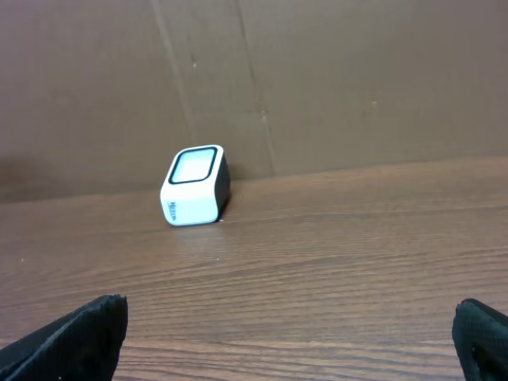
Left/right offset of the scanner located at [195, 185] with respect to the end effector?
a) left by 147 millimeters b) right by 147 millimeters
a) left by 147 millimeters
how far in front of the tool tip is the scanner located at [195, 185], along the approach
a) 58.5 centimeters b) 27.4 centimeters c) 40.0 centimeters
c) 40.0 centimeters
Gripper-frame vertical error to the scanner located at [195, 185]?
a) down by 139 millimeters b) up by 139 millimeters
a) down by 139 millimeters
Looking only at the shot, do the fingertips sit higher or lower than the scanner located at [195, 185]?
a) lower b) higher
a) lower
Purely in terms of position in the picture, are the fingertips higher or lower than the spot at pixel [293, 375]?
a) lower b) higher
b) higher
